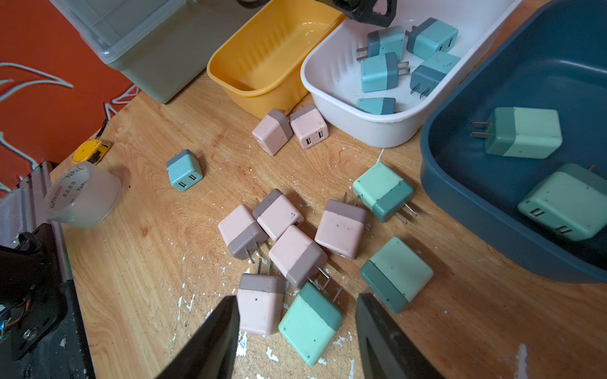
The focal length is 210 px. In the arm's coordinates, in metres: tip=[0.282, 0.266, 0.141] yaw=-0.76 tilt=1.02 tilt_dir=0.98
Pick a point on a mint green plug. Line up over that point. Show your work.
Mint green plug: pixel (310, 322)
Going straight down, the gripper lands at: (329, 313)
Offset right in the image ≈ -0.017 m
Offset up in the image ≈ -0.007 m
Image right, in the arm's axes = (cos(yaw), sin(yaw)) = (cos(-0.76), sin(-0.76)) = (0.725, -0.689)
Image up, in the arm's axes = (-sin(yaw), cos(yaw)) = (0.689, 0.725)
Move = offset right × image right + offset up × image up = -0.017 × (0.725, -0.689) + (-0.007) × (0.689, 0.725) = (-0.017, 0.007) m
Target = tip + move = (0.282, 0.266) + (-0.017, 0.007) = (0.265, 0.273) m
Distance to move = √((-0.017)² + 0.007²) = 0.018 m
Lined up already (within 0.02 m)? 0.018 < 0.02, so yes
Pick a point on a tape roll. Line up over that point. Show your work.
Tape roll: pixel (82, 196)
Going straight down, the gripper lands at: (329, 313)
Offset right in the image ≈ -0.366 m
Offset up in the image ≈ 0.142 m
Image right, in the arm's axes = (cos(yaw), sin(yaw)) = (cos(-0.76), sin(-0.76)) = (0.725, -0.689)
Image up, in the arm's axes = (-sin(yaw), cos(yaw)) = (0.689, 0.725)
Move = offset right × image right + offset up × image up = -0.366 × (0.725, -0.689) + 0.142 × (0.689, 0.725) = (-0.168, 0.355) m
Target = tip + move = (0.282, 0.266) + (-0.168, 0.355) = (0.114, 0.621) m
Distance to move = √((-0.168)² + 0.355²) = 0.393 m
Lined up already (within 0.02 m)? 0.393 ≥ 0.02, so no
